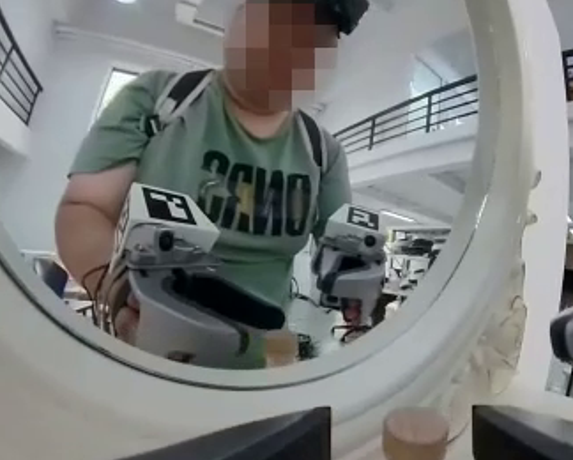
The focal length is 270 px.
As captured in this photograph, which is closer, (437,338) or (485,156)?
(437,338)

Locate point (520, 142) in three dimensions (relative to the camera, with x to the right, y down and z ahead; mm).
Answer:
(268, -124, 239)

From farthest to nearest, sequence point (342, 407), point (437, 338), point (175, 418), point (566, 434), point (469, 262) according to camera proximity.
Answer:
point (469, 262), point (437, 338), point (342, 407), point (175, 418), point (566, 434)

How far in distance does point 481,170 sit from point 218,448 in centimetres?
35.0

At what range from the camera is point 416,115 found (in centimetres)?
370.9

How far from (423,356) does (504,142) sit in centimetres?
27.8

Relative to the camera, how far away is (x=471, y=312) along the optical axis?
0.643 feet

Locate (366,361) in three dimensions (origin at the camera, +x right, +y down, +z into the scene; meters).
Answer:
(0.051, 0.093, 0.167)

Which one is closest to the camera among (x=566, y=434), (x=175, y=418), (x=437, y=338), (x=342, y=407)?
(x=566, y=434)

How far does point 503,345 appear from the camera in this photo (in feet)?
0.713

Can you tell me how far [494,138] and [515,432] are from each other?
343 mm

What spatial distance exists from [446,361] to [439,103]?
168.72 inches

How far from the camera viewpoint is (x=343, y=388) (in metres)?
0.148

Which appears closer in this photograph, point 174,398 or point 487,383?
point 174,398

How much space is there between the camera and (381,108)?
4.321m

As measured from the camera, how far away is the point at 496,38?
0.255 metres

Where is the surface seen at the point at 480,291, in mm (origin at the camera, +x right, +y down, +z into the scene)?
(182, 56, 204)

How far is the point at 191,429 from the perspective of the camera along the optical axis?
0.359 ft

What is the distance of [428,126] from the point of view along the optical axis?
347.9 cm

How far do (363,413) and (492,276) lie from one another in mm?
191

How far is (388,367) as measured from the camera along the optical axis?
163 mm

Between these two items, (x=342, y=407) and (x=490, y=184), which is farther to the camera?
(x=490, y=184)
